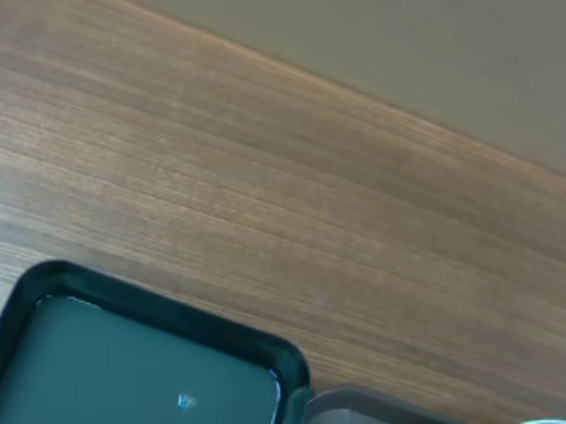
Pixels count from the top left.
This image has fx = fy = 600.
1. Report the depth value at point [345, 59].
537 millimeters
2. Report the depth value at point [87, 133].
451 millimeters
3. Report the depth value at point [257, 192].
468 millimeters
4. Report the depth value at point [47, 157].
430 millimeters
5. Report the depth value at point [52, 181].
421 millimeters
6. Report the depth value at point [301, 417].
371 millimeters
